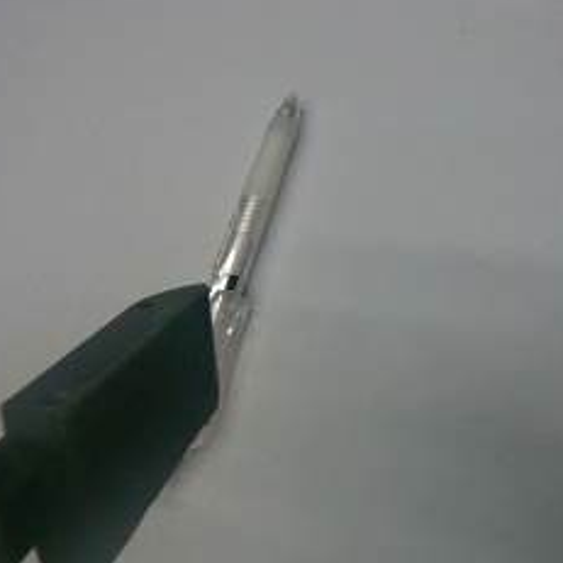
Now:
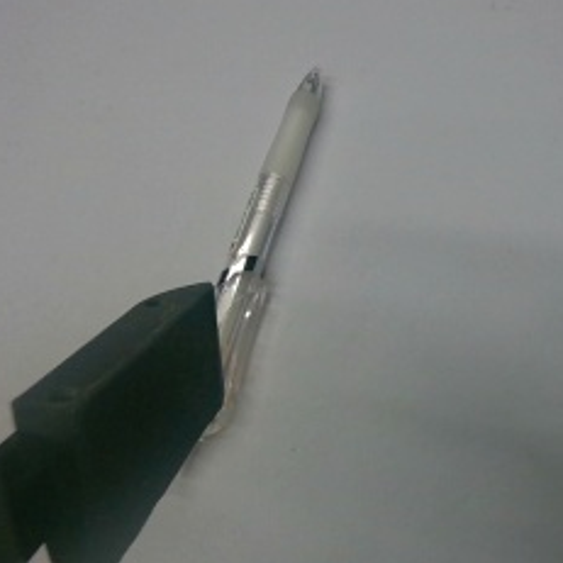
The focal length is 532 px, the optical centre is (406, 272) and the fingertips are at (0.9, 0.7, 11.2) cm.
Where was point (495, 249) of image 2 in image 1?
[475, 263]
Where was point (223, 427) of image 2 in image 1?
[207, 441]
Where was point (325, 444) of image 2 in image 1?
[307, 454]
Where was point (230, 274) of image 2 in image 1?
[212, 292]
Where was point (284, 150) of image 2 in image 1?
[264, 173]
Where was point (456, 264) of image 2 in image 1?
[436, 278]
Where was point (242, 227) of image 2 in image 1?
[223, 248]
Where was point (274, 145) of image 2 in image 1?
[254, 168]
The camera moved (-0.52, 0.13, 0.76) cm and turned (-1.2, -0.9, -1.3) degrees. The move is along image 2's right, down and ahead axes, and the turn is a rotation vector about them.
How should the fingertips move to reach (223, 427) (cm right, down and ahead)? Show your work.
Match in image 1: (207, 441)
Lens distortion: small
With the camera's turn undone = (207, 441) rotated by (1.2, 0.9, 1.3) degrees = (214, 423)
Parallax in x = 214 - 223 = -9 px, too small to triangulate
Depth ~ 15.1 cm
Right of the camera = (x - centre x) * depth / focal length = (223 - 406) * 15.1 / 532 = -5.2 cm
Down from the camera = (y - centre y) * depth / focal length = (427 - 272) * 15.1 / 532 = 4.4 cm
From the fingertips = (right, down, depth) - fingertips = (-5.2, 4.4, 15.1) - (0.9, 0.7, 11.2) = (-6.1, 3.7, 3.9) cm
Would the fingertips close on that exact spot? no
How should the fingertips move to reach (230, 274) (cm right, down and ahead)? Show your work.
Match in image 1: (212, 292)
Lens distortion: small
With the camera's turn undone = (212, 292) rotated by (1.2, 0.9, 1.3) degrees = (221, 276)
Parallax in x = 221 - 230 = -9 px, too small to triangulate
Depth ~ 16.5 cm
Right of the camera = (x - centre x) * depth / focal length = (230 - 406) * 16.5 / 532 = -5.5 cm
Down from the camera = (y - centre y) * depth / focal length = (274 - 272) * 16.5 / 532 = 0.1 cm
From the fingertips = (right, down, depth) - fingertips = (-5.5, 0.1, 16.5) - (0.9, 0.7, 11.2) = (-6.4, -0.6, 5.3) cm
Would the fingertips close on that exact spot? no
